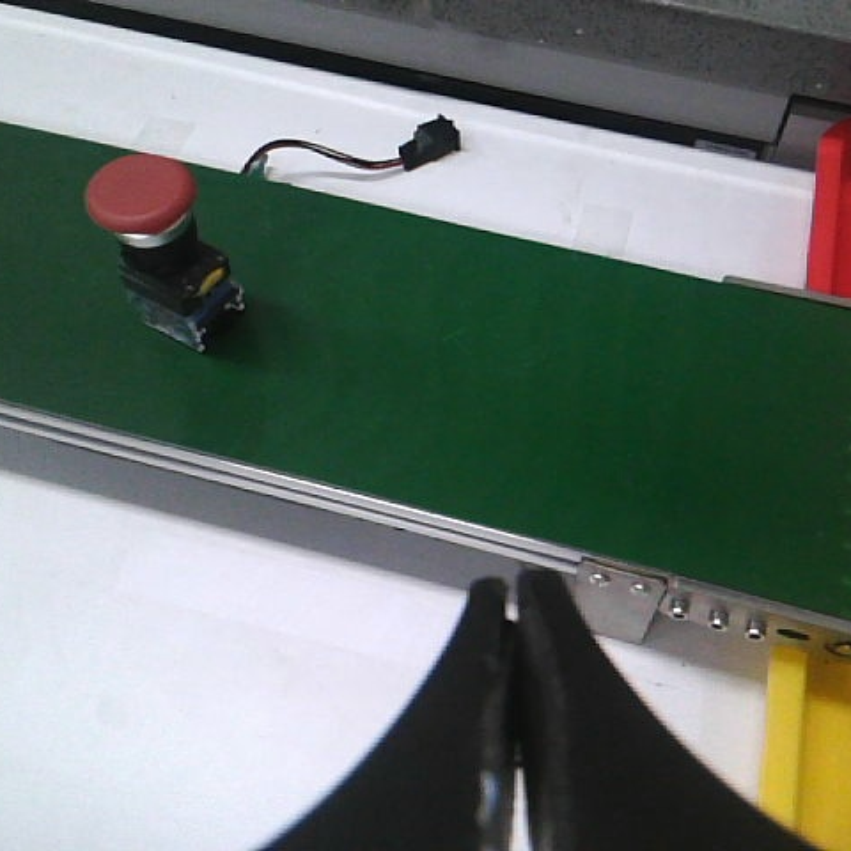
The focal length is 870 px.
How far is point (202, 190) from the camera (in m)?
0.42
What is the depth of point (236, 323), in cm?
37.9
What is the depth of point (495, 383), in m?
0.37
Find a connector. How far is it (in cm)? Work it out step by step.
Location: (437, 137)
Edges: (400, 156), (456, 129)
Size in the image = sqrt((456 - 400)^2 + (156 - 129)^2) = 62 px
Actual size: about 3.9 cm
Depth = focal length * actual size / size in the image = 870 * 3.9 / 62 = 54.7 cm
